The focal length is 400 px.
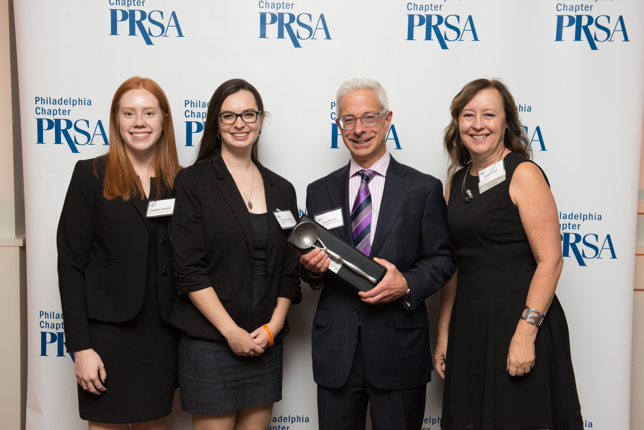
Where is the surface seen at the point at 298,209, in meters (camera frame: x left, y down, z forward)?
(0.13, -0.03, 2.19)

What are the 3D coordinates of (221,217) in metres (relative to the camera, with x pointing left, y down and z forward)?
(0.39, 0.01, 1.58)

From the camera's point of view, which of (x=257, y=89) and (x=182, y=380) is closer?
(x=182, y=380)

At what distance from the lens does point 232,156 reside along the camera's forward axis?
5.68ft

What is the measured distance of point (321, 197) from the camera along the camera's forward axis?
70.1 inches

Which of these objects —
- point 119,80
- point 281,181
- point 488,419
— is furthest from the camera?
point 119,80

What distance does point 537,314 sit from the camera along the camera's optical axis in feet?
4.79

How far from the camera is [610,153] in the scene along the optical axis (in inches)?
87.7

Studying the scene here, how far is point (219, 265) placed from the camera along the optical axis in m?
1.58

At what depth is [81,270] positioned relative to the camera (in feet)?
5.25

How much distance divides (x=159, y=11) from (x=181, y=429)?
2330mm

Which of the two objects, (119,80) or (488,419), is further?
(119,80)

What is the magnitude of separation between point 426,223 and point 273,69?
123 centimetres

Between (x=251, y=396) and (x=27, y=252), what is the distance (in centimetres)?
151

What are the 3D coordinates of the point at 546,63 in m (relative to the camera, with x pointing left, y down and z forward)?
(-1.25, -0.84, 2.24)

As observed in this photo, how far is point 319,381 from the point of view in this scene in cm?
168

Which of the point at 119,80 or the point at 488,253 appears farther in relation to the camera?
the point at 119,80

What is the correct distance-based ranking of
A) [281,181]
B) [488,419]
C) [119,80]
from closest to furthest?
[488,419] → [281,181] → [119,80]

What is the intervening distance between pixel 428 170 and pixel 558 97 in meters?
0.81

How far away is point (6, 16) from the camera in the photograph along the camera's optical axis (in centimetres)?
236

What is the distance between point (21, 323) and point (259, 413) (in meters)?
1.60

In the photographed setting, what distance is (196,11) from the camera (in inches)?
86.1

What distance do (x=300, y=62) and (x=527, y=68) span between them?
1263mm
